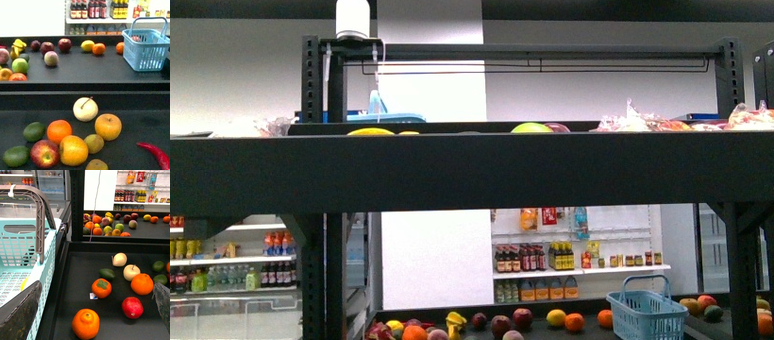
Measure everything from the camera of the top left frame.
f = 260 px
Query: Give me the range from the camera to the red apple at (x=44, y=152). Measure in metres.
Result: About 0.687 m.
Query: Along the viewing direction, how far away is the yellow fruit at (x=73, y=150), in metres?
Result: 0.697 m or so.
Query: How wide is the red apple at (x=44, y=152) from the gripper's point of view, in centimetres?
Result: 7.7 cm, roughly.
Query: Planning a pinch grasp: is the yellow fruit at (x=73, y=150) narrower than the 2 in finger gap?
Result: No.
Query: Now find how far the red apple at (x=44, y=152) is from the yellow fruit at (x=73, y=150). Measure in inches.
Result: Somewhere around 3.2 in.
